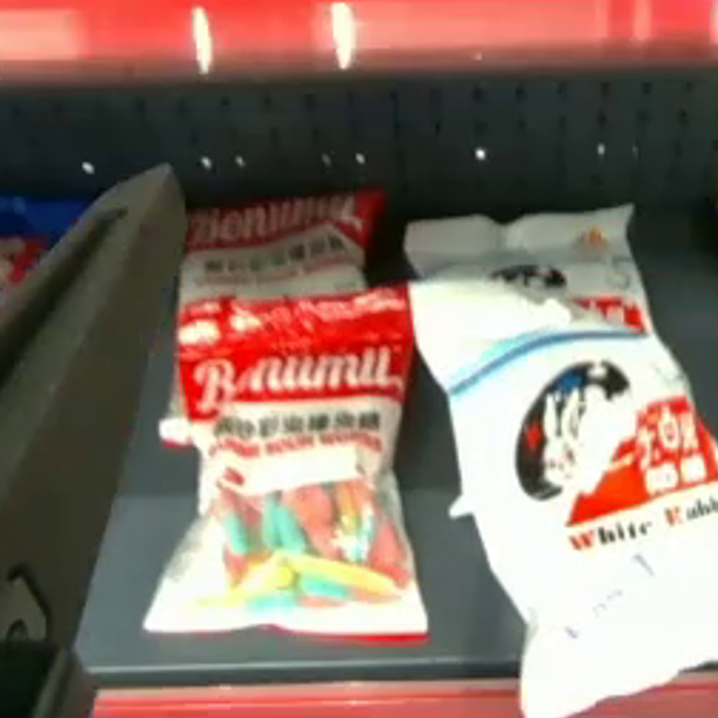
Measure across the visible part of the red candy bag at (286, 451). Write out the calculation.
Actual size ~ 14.8 cm
Edges: (286, 300), (286, 628)
Apparent size = 628 - 300 = 328 px
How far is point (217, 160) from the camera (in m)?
0.496
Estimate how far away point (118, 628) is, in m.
0.378
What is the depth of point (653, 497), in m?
0.379
